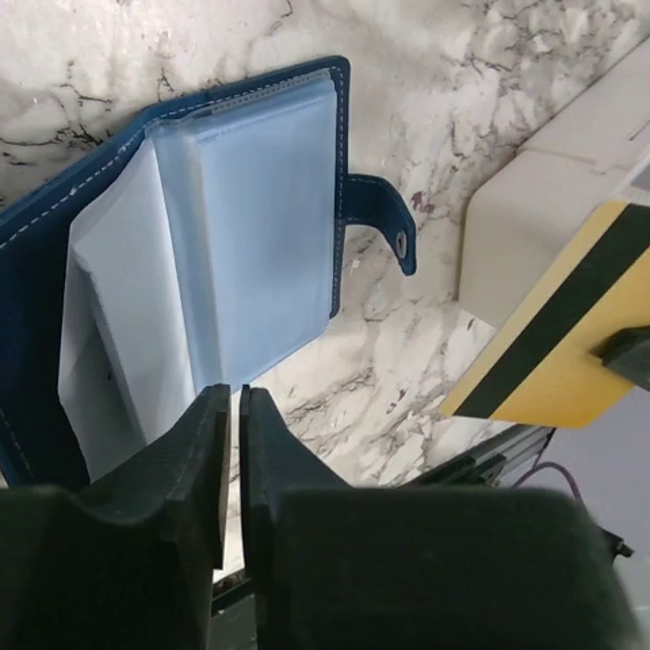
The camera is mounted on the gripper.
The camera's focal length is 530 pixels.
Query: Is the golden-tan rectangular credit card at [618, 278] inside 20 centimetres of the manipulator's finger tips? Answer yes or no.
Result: Yes
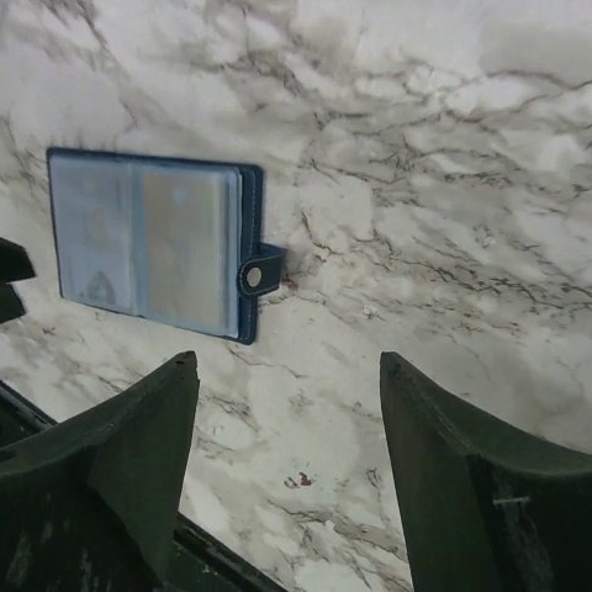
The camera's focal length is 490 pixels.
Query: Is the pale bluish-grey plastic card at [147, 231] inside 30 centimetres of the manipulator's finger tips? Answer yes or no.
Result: Yes
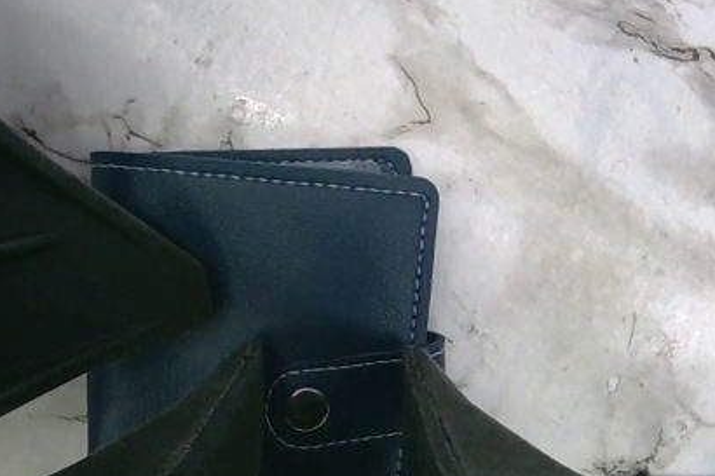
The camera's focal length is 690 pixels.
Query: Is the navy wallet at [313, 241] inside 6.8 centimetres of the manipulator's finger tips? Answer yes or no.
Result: Yes
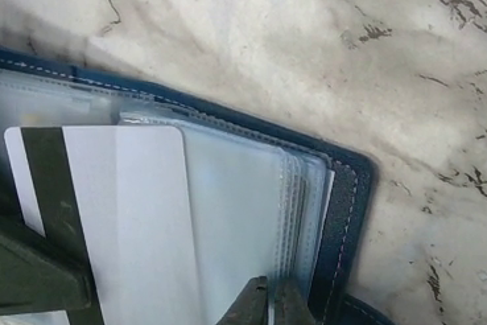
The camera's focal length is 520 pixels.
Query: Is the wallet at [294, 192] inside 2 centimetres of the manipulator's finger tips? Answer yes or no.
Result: No
